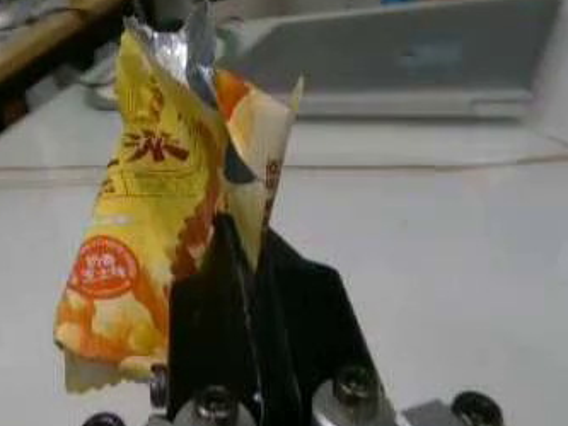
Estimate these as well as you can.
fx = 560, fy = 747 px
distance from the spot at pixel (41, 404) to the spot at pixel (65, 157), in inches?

Best guess: 12.8 in.

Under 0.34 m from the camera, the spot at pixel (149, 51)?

Yes.

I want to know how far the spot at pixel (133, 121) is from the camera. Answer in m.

Estimated at 0.150 m.

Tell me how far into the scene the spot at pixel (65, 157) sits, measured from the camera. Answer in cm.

Maybe 58.4 cm.

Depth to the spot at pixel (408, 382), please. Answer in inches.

It's roughly 10.8 in from the lens.

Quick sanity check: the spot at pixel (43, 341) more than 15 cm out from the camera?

Yes.

